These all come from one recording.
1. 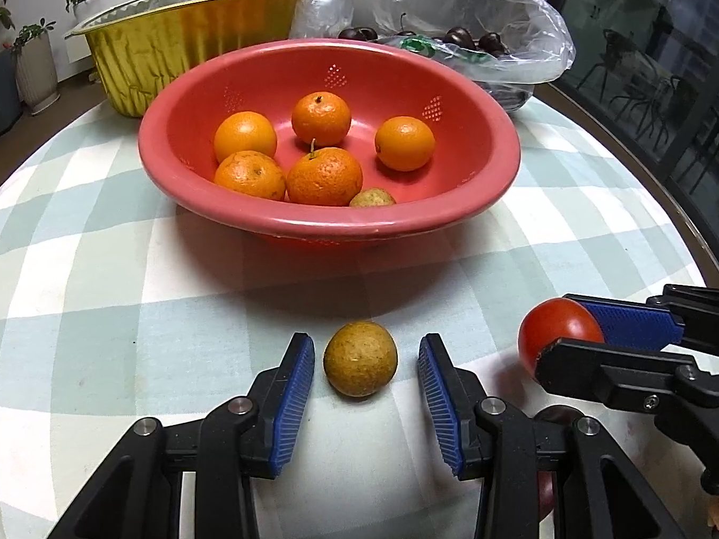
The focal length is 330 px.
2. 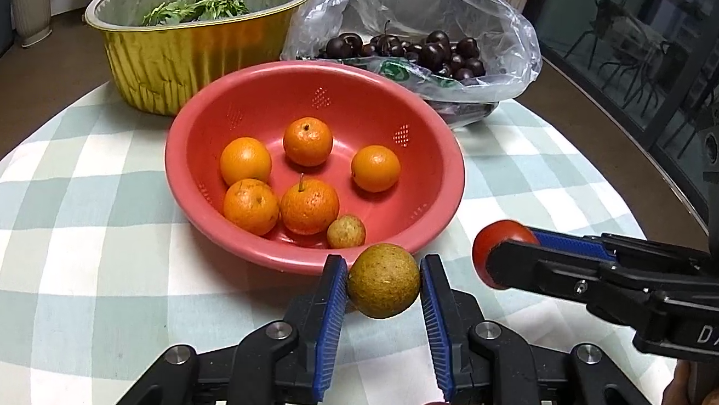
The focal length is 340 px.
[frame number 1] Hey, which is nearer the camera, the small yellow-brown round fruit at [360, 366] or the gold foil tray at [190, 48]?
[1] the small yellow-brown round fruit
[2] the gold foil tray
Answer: 1
